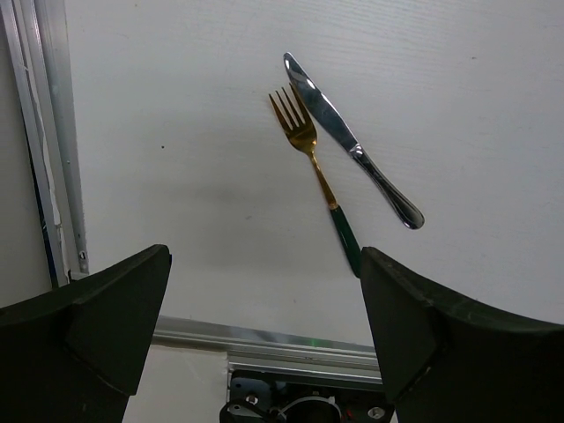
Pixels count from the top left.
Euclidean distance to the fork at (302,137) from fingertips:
158 mm
